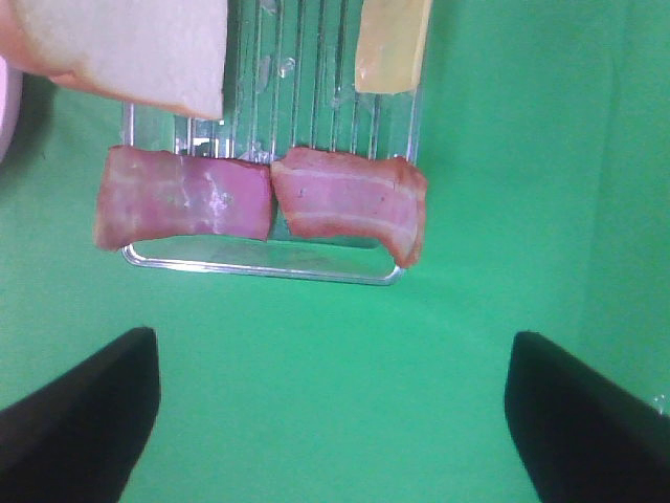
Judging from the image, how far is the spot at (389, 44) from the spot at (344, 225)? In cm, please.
9.6
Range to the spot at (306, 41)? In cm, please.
27.6
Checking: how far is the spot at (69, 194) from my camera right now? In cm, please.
29.4
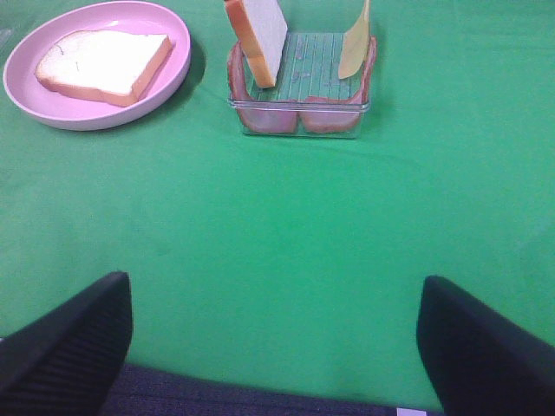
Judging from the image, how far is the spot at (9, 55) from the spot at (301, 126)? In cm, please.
39.5
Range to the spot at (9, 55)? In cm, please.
54.9
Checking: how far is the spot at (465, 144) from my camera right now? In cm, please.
41.4
